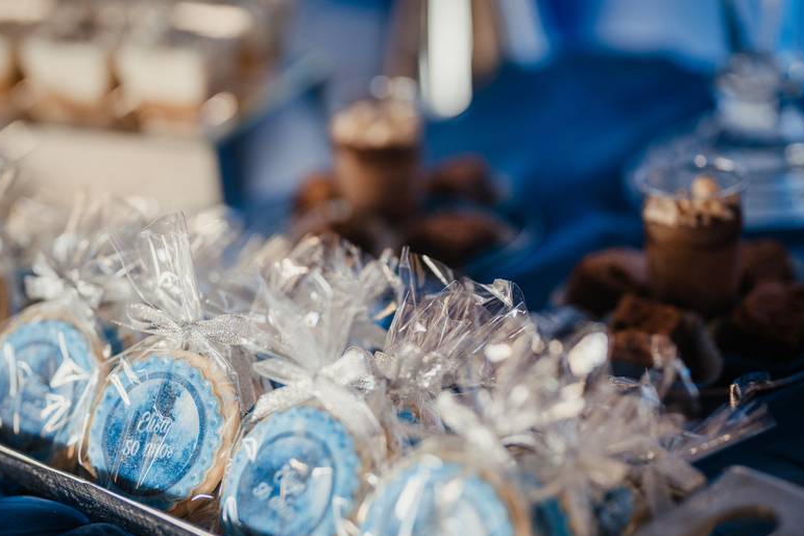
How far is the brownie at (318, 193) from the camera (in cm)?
156.2
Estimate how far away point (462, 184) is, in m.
1.56
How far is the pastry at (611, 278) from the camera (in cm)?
134.1
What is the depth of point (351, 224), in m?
1.48
